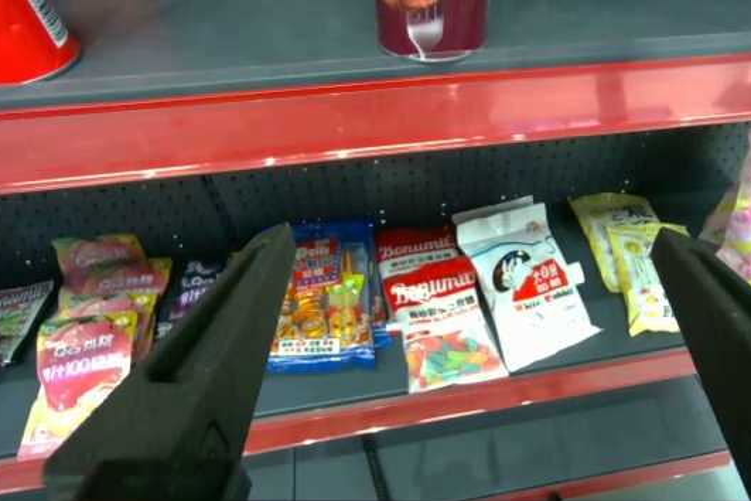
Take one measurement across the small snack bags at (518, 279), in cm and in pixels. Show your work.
True span ≈ 12.4 cm
Edge pixels: (484, 294), (564, 261)
Span in the image = √((564 − 484)² + (294 − 261)²) = 87 px
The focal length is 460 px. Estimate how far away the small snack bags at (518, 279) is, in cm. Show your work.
Depth = focal length × true span / span in the image = 460 × 12.4 / 87 = 65.6 cm
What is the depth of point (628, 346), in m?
0.616
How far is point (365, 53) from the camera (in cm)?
26.4
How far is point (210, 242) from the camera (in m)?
0.699
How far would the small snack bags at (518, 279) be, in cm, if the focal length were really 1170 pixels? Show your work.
Depth = focal length × true span / span in the image = 1170 × 12.4 / 87 = 166.8 cm
